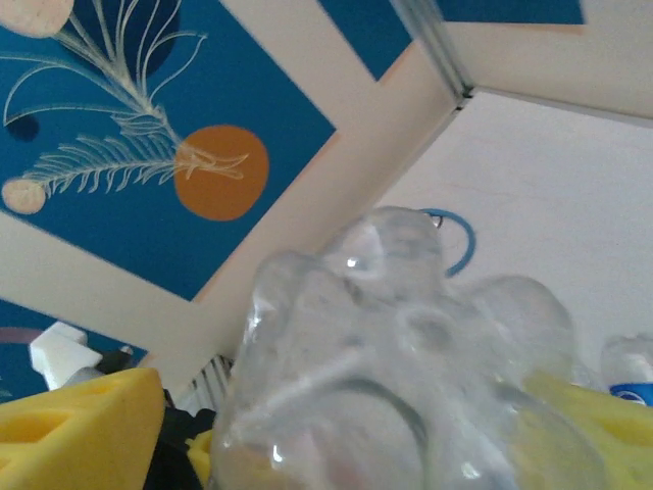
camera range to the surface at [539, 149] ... 589 mm
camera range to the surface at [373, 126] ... 745 mm
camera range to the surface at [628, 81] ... 503 mm
